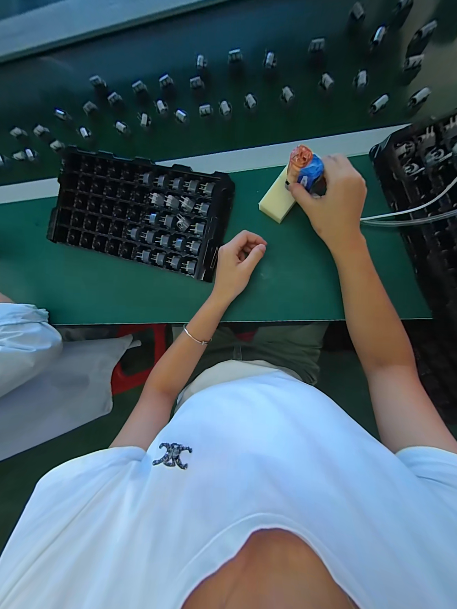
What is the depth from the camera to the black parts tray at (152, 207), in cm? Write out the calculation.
Edges: (58, 191), (226, 229)
Real size across the view ≈ 35.5 cm
Size in pixels = sqrt((226 - 58)^2 + (229 - 191)^2) = 172 px
Focal length ≈ 210 px
Depth = focal length * real size / size in pixels = 210 * 35.5 / 172 = 43.3 cm
